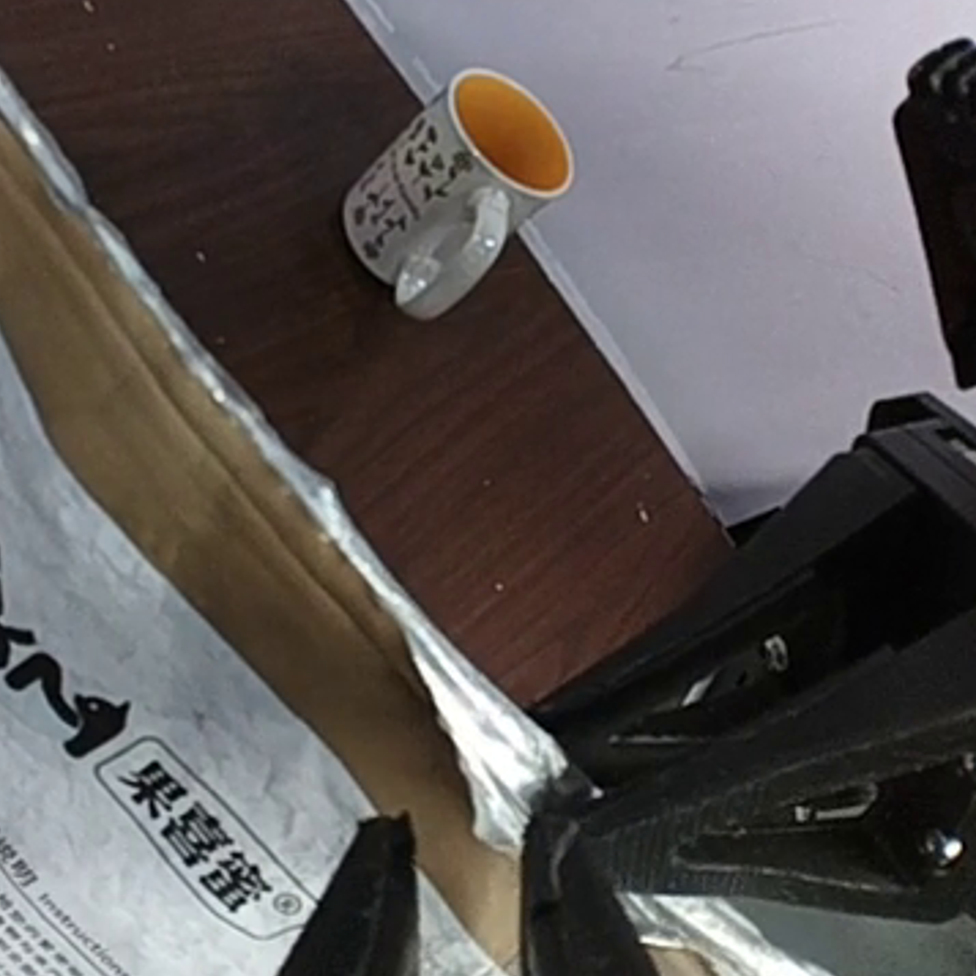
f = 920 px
**If I wanted my jaws lined up with the white mug near x=457, y=214, how far would I slide sideways (centimeters)? Return JSON. Positive means right.**
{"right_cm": -0.8}

**How far must you still advance to be level with the white mug near x=457, y=214 (centimeters)? Return JSON.**
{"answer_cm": 42.0}

